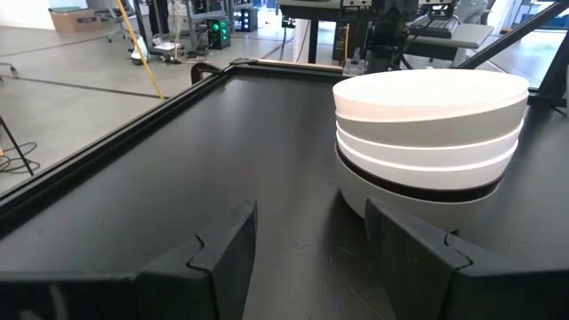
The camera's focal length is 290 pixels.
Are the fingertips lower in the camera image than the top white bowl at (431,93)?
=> Yep
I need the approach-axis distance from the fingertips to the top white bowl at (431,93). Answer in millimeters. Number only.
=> 181
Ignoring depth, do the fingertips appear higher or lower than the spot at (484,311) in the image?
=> Higher
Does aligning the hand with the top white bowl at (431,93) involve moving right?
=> Yep
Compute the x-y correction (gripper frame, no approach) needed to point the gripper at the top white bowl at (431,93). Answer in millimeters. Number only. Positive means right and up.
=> 126, 24
